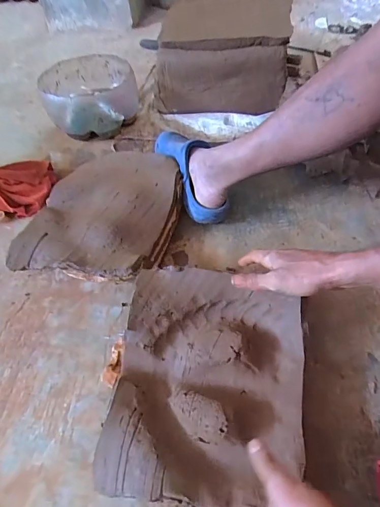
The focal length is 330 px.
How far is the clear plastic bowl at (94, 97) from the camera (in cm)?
92.1
